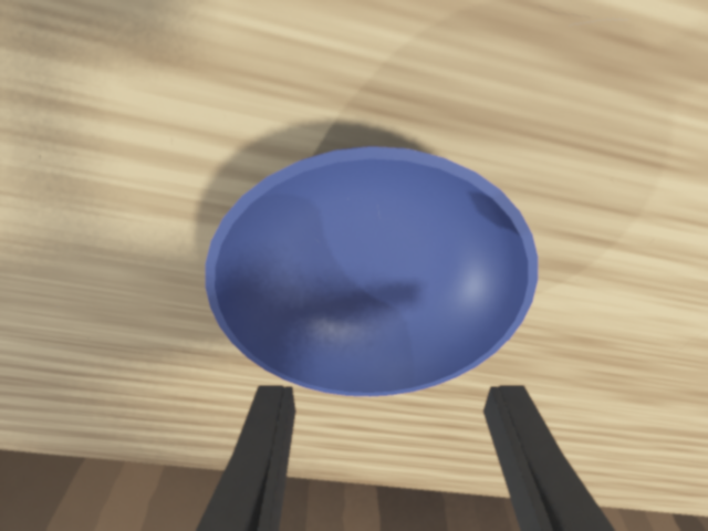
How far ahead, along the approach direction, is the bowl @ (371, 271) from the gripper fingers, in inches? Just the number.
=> 2
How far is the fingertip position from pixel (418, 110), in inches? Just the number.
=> 3
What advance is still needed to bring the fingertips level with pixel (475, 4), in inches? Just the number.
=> 2
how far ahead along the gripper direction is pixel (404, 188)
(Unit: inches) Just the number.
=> 2
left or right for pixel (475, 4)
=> right
